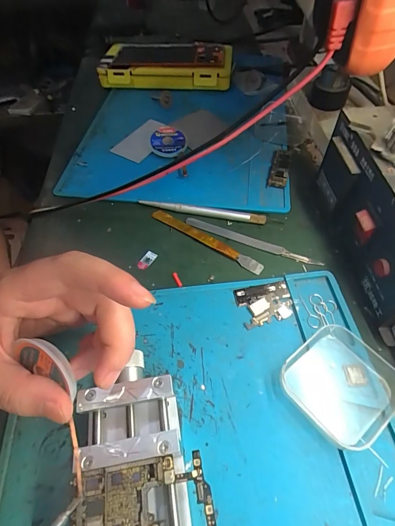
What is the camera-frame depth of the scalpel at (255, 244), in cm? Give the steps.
Opposite edges: (185, 220), (323, 265)
True size parallel to the image plane ≈ 13.4 cm
Size in the image = √((323 − 185)² + (265 − 220)²) = 145 px
Focal length ≈ 310 px
Distance from the camera = focal length × true size ÷ size in the image = 310 × 13.4 ÷ 145 = 28.6 cm
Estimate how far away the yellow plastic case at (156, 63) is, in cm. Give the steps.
Opposite edges: (99, 63), (232, 67)
True size parallel to the image plane ≈ 20.3 cm
Size in the image = √((232 − 99)² + (67 − 63)²) = 133 px
Distance from the camera = focal length × true size ÷ size in the image = 310 × 20.3 ÷ 133 = 47.3 cm
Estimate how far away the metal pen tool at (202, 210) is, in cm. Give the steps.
Opposite edges: (138, 203), (266, 220)
True size parallel to the image plane ≈ 12.8 cm
Size in the image = √((266 − 138)² + (220 − 203)²) = 129 px
Distance from the camera = focal length × true size ÷ size in the image = 310 × 12.8 ÷ 129 = 30.8 cm
